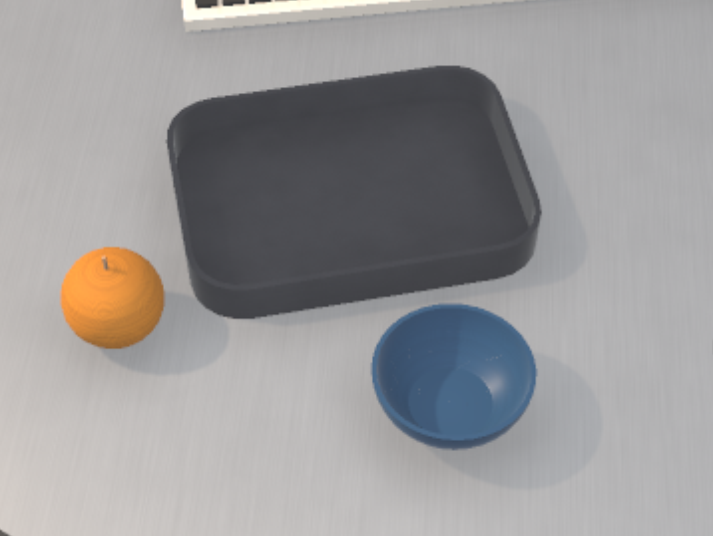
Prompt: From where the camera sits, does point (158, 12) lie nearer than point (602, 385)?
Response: nope

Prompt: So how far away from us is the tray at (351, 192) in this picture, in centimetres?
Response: about 94.7 centimetres

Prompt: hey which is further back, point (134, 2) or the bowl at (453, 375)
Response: point (134, 2)

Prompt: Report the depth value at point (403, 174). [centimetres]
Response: about 95.7 centimetres

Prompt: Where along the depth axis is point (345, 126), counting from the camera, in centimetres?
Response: about 98.4 centimetres

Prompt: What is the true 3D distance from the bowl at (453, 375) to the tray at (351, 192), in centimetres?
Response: about 15.7 centimetres

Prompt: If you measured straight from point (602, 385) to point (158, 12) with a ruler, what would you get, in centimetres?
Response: about 43.5 centimetres

